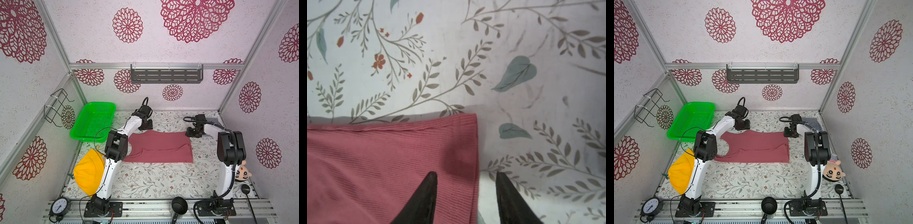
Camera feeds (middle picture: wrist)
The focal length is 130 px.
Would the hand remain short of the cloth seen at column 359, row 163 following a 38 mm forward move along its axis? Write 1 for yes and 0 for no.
0

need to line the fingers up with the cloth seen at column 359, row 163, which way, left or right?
left

